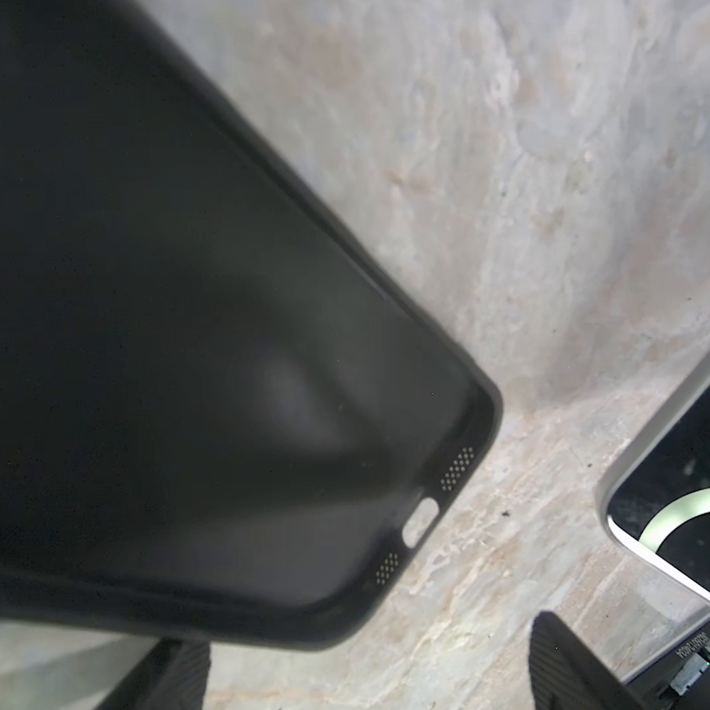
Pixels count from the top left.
fingertip distance (the tilted matte black phone case at pixel (x=92, y=322))	7.7 centimetres
